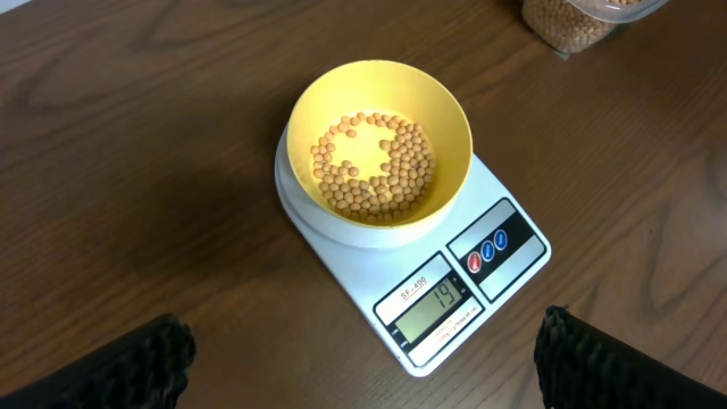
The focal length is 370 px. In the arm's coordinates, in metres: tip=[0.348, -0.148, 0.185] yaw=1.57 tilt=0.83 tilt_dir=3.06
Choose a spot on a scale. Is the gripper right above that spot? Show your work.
Scale: at (427, 288)
Spot straight below the gripper: (342, 342)
Gap right in the image ≈ 0.061 m
Gap up in the image ≈ 0.038 m
Image right, in the arm's axes = (cos(yaw), sin(yaw)) = (cos(1.57), sin(1.57)) = (0.001, 1.000)
Image up, in the arm's axes = (-sin(yaw), cos(yaw)) = (-1.000, 0.001)
Move = gap right × image right + gap up × image up = 0.061 × (0.001, 1.000) + 0.038 × (-1.000, 0.001) = (-0.038, 0.061) m
Target = tip + move = (0.348, -0.148) + (-0.038, 0.061) = (0.310, -0.087) m
Length of the move = √((-0.038)² + 0.061²) = 0.072 m
Lined up (within 0.02 m)? 0.072 ≥ 0.02, so no
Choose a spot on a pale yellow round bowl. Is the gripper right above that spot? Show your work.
Pale yellow round bowl: at (367, 86)
Spot straight below the gripper: (342, 342)
Gap right in the image ≈ 0.011 m
Gap up in the image ≈ 0.177 m
Image right, in the arm's axes = (cos(yaw), sin(yaw)) = (cos(1.57), sin(1.57)) = (0.001, 1.000)
Image up, in the arm's axes = (-sin(yaw), cos(yaw)) = (-1.000, 0.001)
Move = gap right × image right + gap up × image up = 0.011 × (0.001, 1.000) + 0.177 × (-1.000, 0.001) = (-0.177, 0.011) m
Target = tip + move = (0.348, -0.148) + (-0.177, 0.011) = (0.171, -0.137) m
Length of the move = √((-0.177)² + 0.011²) = 0.177 m
Lined up (within 0.02 m)? 0.177 ≥ 0.02, so no
